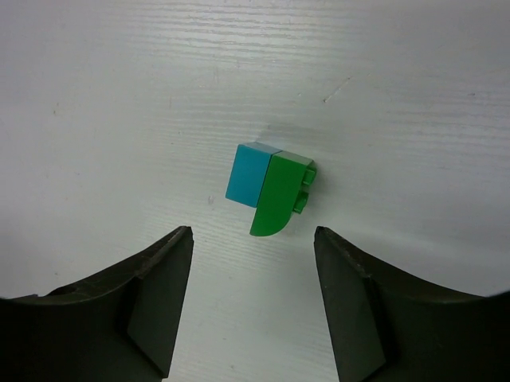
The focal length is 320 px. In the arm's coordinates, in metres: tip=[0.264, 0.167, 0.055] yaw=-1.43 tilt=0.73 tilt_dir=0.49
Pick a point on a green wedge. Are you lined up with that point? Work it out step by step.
Green wedge: at (279, 200)
Going straight down, the gripper lands at: (265, 220)
Offset right in the picture: about 0.008 m
Offset up in the picture: about 0.011 m
Picture right, in the arm's axes = (cos(yaw), sin(yaw)) = (cos(-1.43), sin(-1.43)) = (0.140, -0.990)
Picture up, in the arm's axes = (-sin(yaw), cos(yaw)) = (0.990, 0.140)
Move = offset right * picture right + offset up * picture up = 0.008 * (0.140, -0.990) + 0.011 * (0.990, 0.140) = (0.012, -0.006) m
New position = tip + move = (0.264, 0.167) + (0.012, -0.006) = (0.276, 0.161) m
Distance to move = sqrt(0.012^2 + (-0.006)^2) = 0.013 m
Lined up (within 0.02 m)? 0.013 < 0.02, so yes
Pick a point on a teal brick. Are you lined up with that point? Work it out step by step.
Teal brick: at (251, 173)
Going straight down, the gripper lands at: (265, 220)
Offset right in the picture: about -0.008 m
Offset up in the picture: about 0.025 m
Picture right, in the arm's axes = (cos(yaw), sin(yaw)) = (cos(-1.43), sin(-1.43)) = (0.140, -0.990)
Picture up, in the arm's axes = (-sin(yaw), cos(yaw)) = (0.990, 0.140)
Move = offset right * picture right + offset up * picture up = -0.008 * (0.140, -0.990) + 0.025 * (0.990, 0.140) = (0.024, 0.011) m
New position = tip + move = (0.264, 0.167) + (0.024, 0.011) = (0.288, 0.178) m
Distance to move = sqrt(0.024^2 + 0.011^2) = 0.026 m
Lined up (within 0.02 m)? 0.026 >= 0.02, so no
